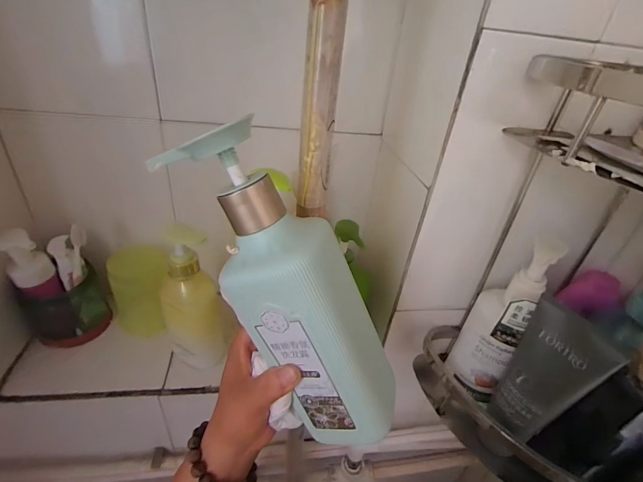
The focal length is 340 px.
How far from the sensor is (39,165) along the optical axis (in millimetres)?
505

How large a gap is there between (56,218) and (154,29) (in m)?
0.343

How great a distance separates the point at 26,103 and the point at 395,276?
54.9 centimetres

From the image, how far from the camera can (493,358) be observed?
1.223 ft

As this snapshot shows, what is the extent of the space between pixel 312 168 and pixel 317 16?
0.315 feet

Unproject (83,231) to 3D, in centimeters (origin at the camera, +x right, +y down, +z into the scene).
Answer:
(-31.7, -1.2, 45.3)

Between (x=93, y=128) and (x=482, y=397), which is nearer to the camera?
(x=482, y=397)

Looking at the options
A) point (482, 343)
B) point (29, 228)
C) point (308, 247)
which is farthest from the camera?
point (29, 228)

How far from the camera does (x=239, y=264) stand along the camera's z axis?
21.6 centimetres

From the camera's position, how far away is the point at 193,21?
0.404m

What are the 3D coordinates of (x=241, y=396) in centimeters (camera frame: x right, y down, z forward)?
(-5.9, 11.6, 25.4)

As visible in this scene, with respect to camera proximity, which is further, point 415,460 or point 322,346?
point 415,460

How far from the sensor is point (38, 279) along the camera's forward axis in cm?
47.2

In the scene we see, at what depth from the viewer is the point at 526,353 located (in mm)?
329

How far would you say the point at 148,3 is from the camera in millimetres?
387

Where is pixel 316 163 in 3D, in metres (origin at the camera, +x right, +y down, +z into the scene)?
(-0.004, -0.058, 0.256)

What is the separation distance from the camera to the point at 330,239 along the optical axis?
0.784 feet

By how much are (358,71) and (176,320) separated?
0.412 meters

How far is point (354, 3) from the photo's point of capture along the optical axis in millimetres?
412

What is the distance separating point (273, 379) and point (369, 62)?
15.93 inches

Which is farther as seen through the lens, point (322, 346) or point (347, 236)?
point (347, 236)

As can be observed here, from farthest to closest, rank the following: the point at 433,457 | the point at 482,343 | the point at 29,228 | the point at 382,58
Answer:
the point at 433,457, the point at 29,228, the point at 382,58, the point at 482,343

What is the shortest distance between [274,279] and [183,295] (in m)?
0.270
